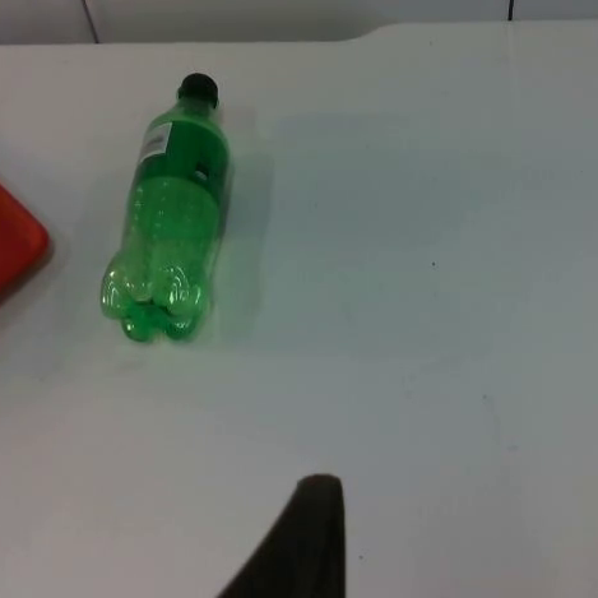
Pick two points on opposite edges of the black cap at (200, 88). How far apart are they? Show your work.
Physical size: about 2.8 cm
Edge pixels: (181, 83), (217, 93)
Size in the image = sqrt((217 - 181)^2 + (93 - 83)^2) = 37 px
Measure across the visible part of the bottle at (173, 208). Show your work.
Physical size: about 6.0 cm
Edge pixels: (128, 195), (220, 222)
Size in the image = sqrt((220 - 128)^2 + (222 - 195)^2) = 96 px
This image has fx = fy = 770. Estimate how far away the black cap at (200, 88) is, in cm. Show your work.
Distance = focal length * physical size / size in the image = 770 * 2.8 / 37 = 58.3 cm
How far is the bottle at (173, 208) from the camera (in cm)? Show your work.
Distance = focal length * physical size / size in the image = 770 * 6.0 / 96 = 48.1 cm
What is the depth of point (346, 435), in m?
0.446
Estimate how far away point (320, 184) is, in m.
0.586
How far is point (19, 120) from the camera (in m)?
0.651
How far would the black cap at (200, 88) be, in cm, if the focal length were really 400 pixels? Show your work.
Distance = focal length * physical size / size in the image = 400 * 2.8 / 37 = 30.3 cm
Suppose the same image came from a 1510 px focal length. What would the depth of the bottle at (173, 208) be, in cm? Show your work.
Distance = focal length * physical size / size in the image = 1510 * 6.0 / 96 = 94.4 cm
